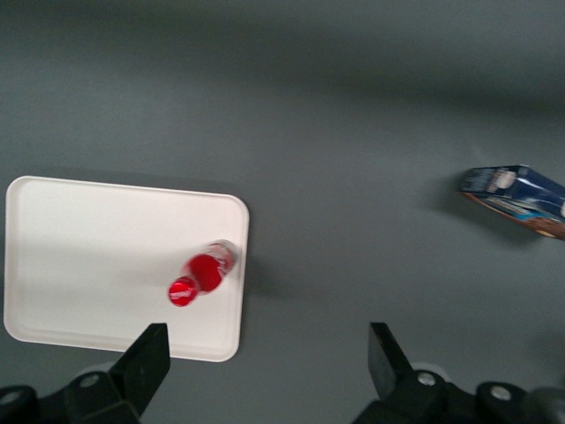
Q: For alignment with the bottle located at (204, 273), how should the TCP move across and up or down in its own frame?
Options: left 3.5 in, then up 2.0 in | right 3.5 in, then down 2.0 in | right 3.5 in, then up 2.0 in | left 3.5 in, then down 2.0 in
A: left 3.5 in, then down 2.0 in
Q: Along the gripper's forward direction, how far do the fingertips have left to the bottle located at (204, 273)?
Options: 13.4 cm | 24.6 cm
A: 24.6 cm
